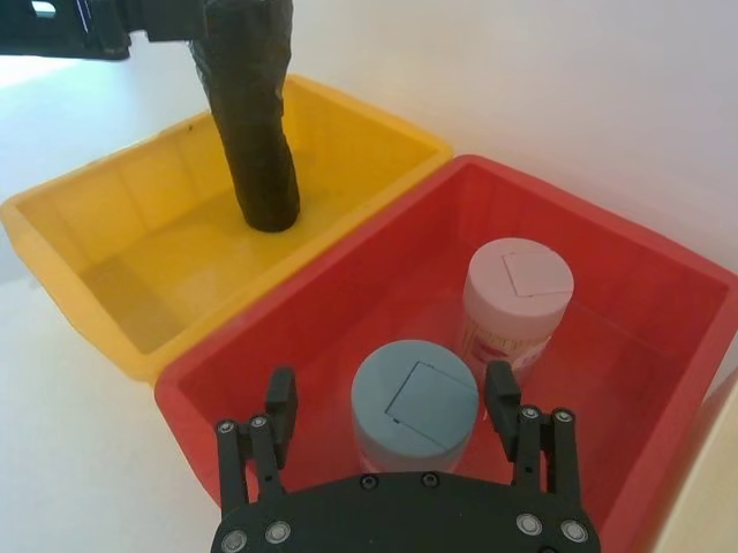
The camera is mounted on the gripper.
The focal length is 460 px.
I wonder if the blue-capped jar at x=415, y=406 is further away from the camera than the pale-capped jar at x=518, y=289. Nope
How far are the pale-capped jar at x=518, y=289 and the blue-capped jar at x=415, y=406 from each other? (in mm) 80 mm
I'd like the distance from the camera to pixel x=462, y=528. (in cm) 10.0 cm
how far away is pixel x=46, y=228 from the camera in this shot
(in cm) 30.3 cm
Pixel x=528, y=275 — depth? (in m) 0.220 m
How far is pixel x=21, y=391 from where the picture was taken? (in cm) 28.0 cm
